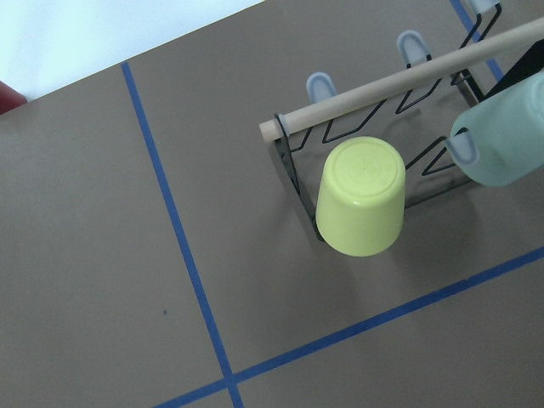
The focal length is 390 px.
The camera depth at pixel (77, 211) is 47.7 cm.
The camera depth at pixel (177, 206) is 46.4 cm.
The camera depth at pixel (90, 89) is 50.8 cm.
The camera depth at pixel (344, 38) is 48.3 cm.
The camera depth at pixel (28, 367) is 44.8 cm.
The camera depth at pixel (201, 112) is 48.5 cm.
From where the picture was taken, pixel (210, 353) is about 42.9 cm away.
From pixel (344, 38) to pixel (177, 206) it is 28.8 cm.
